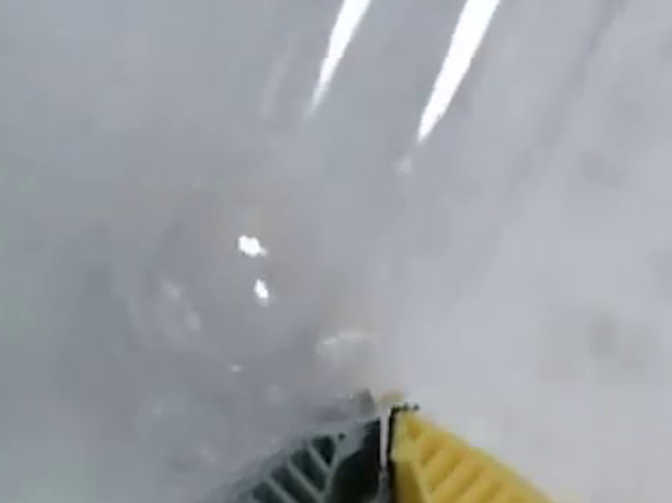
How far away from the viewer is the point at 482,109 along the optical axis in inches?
4.81

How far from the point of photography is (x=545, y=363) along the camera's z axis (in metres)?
0.13

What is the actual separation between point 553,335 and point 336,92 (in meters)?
0.05

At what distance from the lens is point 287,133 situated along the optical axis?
127mm

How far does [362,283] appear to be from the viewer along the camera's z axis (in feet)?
0.43

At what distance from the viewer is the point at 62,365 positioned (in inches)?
5.52

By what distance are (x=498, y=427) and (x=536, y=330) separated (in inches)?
0.67

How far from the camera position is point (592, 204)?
0.401 ft

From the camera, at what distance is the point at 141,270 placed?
135mm

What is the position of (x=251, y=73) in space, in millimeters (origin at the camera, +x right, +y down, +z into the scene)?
(-12, -26, 127)

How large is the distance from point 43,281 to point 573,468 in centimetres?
8.8

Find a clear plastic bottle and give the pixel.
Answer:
[311, 129]

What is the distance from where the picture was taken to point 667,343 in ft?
0.41

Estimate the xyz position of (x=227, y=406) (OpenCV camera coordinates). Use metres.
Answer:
(-0.017, 0.025, 0.137)

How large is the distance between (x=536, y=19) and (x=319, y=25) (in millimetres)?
31
